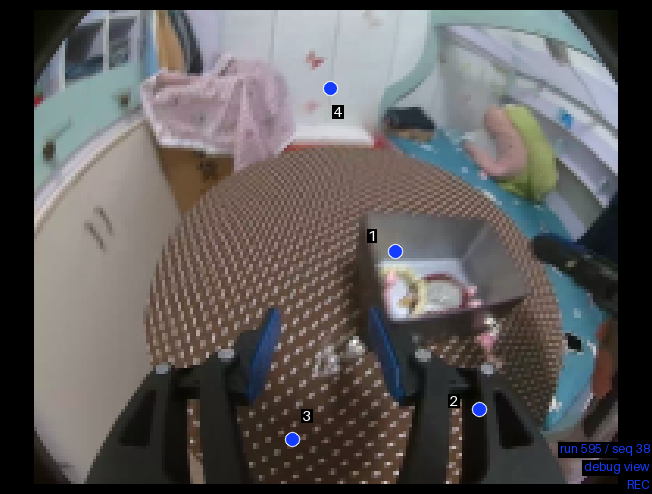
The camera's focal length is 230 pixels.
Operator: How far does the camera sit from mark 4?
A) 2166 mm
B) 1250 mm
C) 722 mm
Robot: B) 1250 mm
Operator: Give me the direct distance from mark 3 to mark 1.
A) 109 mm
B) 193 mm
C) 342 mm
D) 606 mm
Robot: B) 193 mm
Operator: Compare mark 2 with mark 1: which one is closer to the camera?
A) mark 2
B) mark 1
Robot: A) mark 2
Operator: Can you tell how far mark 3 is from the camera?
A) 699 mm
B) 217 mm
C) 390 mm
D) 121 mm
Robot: D) 121 mm
